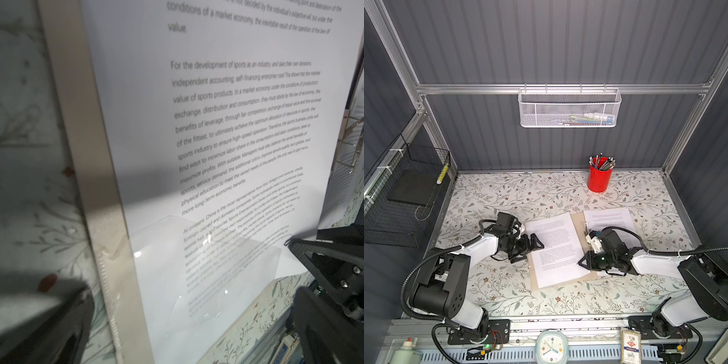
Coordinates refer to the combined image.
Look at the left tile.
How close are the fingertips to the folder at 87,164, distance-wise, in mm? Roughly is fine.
Approx. 71 mm.
